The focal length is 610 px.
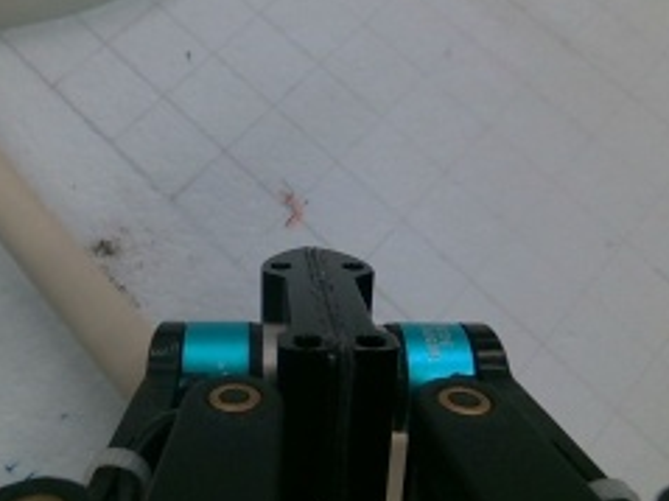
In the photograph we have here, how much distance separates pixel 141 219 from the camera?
152 millimetres

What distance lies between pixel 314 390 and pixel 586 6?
174 mm

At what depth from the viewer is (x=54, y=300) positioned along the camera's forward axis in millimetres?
129

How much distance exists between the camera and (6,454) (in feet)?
0.427

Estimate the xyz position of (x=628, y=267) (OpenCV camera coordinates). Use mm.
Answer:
(77, 5, 174)

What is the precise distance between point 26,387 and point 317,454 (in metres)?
0.094

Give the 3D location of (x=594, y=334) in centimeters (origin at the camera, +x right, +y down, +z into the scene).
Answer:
(6.6, 2.2, 16.6)

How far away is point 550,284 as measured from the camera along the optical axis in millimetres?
168

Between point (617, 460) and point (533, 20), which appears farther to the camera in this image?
point (533, 20)

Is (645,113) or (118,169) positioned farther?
(645,113)

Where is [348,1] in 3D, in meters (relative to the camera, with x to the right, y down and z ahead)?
(0.003, -0.074, 0.184)

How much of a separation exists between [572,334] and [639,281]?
25 millimetres

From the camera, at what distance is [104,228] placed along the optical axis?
150mm

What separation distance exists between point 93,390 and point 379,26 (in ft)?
0.424

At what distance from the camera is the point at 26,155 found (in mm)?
152

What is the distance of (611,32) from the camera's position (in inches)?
7.76

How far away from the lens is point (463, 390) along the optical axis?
7.0 centimetres

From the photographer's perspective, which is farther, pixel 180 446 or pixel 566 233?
pixel 566 233

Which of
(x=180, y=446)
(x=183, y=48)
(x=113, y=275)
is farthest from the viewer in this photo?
(x=183, y=48)

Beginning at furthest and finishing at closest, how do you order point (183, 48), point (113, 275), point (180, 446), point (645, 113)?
point (645, 113), point (183, 48), point (113, 275), point (180, 446)

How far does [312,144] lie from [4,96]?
0.278 ft

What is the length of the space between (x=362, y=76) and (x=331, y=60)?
0.010m

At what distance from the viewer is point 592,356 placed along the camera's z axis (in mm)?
164
